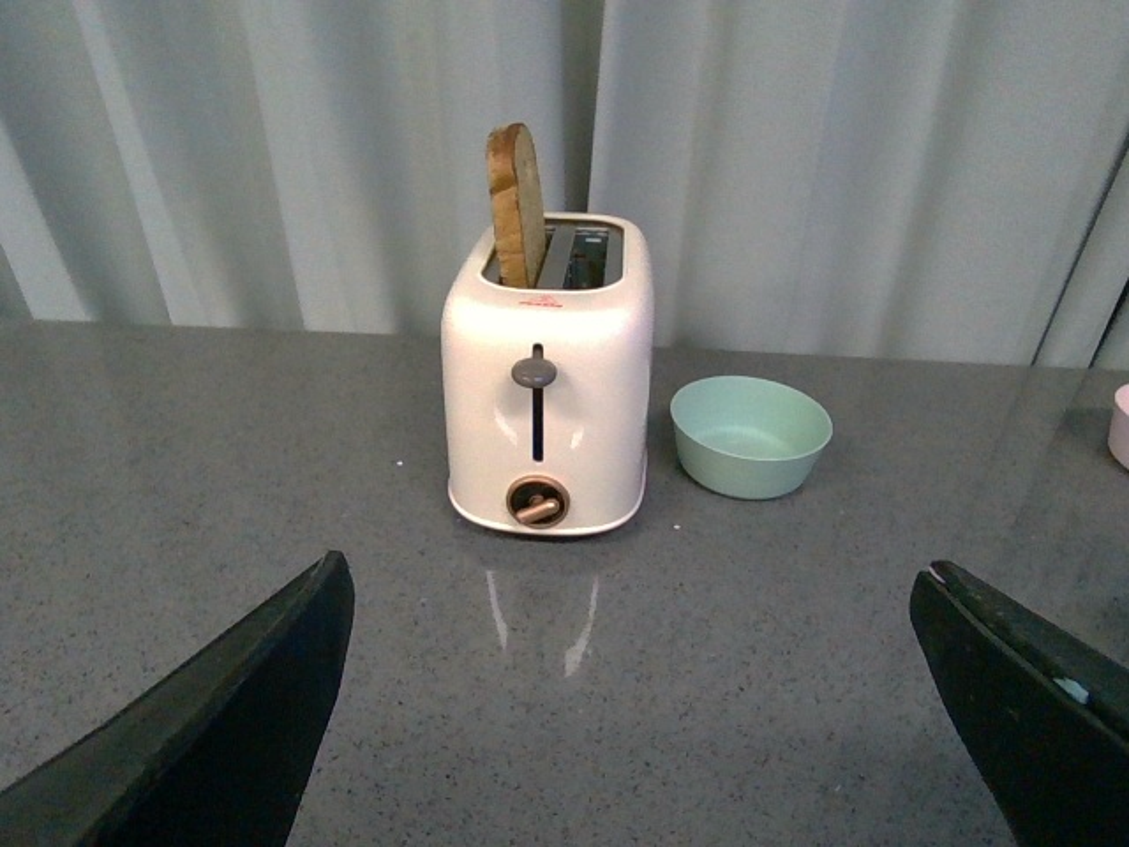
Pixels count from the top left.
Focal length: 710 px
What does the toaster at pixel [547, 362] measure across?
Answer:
12.1 centimetres
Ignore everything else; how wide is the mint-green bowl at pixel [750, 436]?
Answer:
11.5 centimetres
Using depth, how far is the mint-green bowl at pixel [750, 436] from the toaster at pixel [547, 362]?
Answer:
26.5 centimetres
